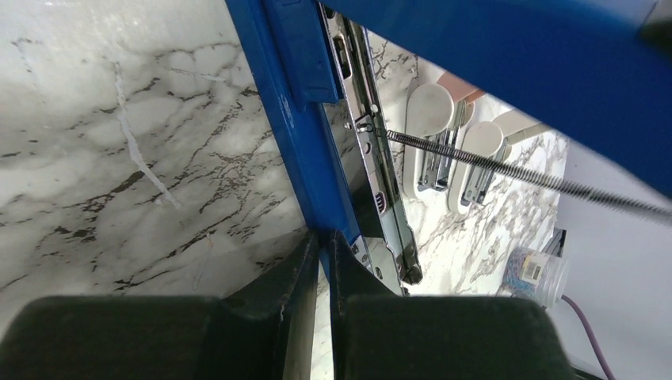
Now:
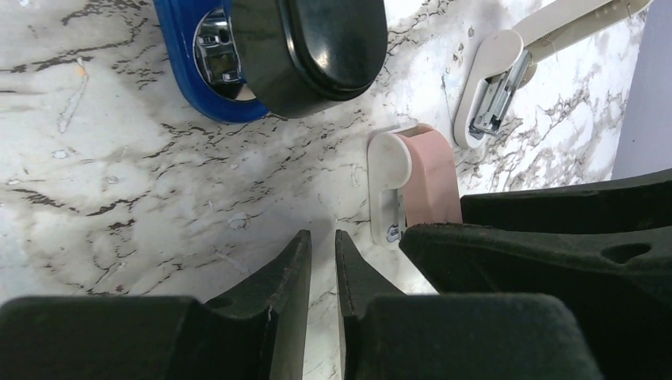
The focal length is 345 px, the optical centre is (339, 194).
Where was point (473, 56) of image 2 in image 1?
[461, 141]
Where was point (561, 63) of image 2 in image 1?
hidden
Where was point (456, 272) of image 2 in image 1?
moved
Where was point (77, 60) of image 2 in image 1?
[206, 237]
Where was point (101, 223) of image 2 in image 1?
hidden
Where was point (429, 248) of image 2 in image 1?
moved
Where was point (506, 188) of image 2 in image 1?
[484, 231]
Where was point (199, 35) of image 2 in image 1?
moved
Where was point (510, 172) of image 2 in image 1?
[487, 219]
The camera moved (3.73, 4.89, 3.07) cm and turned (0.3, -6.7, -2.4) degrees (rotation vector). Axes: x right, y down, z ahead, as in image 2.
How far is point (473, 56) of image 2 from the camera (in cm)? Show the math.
In image 1: (461, 141)
Lens distortion: small
With the camera's turn undone = (461, 141) rotated by (-0.3, 6.7, 2.4) degrees = (511, 146)
Disparity in y = 146 − 56 = 90 px
Pixels from centre = 146 − 194 = -48 px
Depth = (focal length × move down − pixels from centre × move ahead) / disparity = (345 × 4.89 − (-48) × 3.07) / 90 = (1687.05 − (-147.36)) / 90 = 1834.41 / 90 = 20.4 cm
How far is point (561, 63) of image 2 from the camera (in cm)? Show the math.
In image 1: hidden, so can't triangulate
Depth by eye ≈ 28.2 cm
